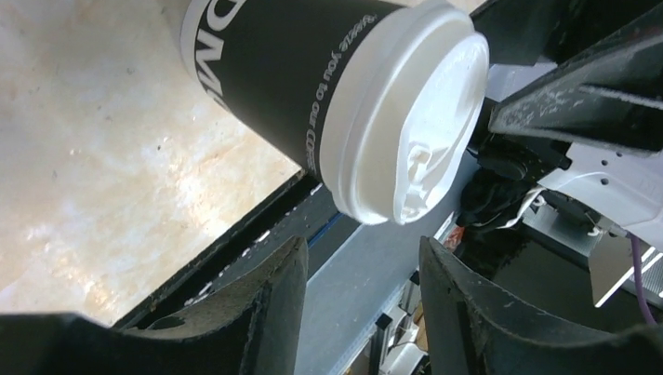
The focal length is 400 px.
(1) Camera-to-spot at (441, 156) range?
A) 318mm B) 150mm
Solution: B
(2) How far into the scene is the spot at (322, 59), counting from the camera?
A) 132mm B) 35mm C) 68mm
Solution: A
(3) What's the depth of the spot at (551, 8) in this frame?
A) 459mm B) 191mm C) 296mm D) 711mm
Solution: B
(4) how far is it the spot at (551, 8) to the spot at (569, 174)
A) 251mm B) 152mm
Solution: A
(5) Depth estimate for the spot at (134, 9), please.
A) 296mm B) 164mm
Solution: B
